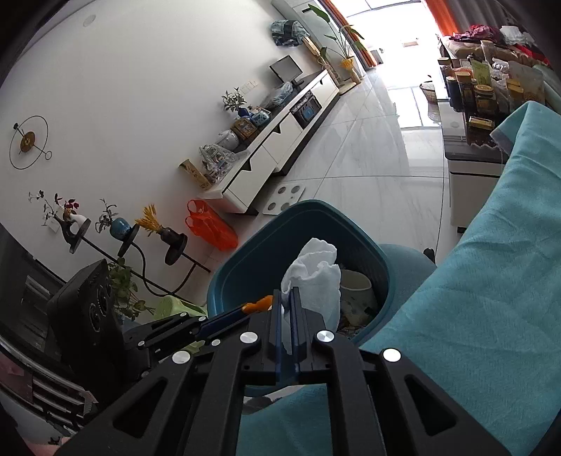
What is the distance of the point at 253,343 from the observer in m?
0.07

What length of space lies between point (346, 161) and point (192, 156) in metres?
1.19

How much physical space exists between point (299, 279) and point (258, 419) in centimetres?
9.6

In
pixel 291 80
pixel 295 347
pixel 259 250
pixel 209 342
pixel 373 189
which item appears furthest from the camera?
pixel 291 80

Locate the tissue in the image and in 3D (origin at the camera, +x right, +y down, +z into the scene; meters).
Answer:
(313, 280), at (0.019, 0.024, 0.133)

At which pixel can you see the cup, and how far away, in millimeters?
(356, 287), 280 millimeters

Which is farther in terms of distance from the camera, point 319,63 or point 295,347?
point 319,63

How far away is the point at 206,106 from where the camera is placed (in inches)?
59.27

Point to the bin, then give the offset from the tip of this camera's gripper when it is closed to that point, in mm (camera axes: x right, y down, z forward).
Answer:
(245,276), offset (-57, 14, 185)

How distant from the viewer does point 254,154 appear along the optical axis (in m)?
1.54

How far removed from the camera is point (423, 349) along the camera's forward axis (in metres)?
0.08

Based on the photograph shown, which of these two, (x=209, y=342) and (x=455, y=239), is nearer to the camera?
(x=209, y=342)

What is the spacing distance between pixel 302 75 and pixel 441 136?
188.3 centimetres

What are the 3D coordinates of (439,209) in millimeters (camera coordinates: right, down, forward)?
(741, -155, 813)

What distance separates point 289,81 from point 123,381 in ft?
8.70

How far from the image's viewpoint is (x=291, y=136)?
173.9cm

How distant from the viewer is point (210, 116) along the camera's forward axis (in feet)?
5.10

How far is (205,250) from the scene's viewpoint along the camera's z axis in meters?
1.71

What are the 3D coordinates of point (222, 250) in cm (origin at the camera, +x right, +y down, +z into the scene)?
(-45.4, 5.6, 159.5)

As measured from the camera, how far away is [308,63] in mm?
2112
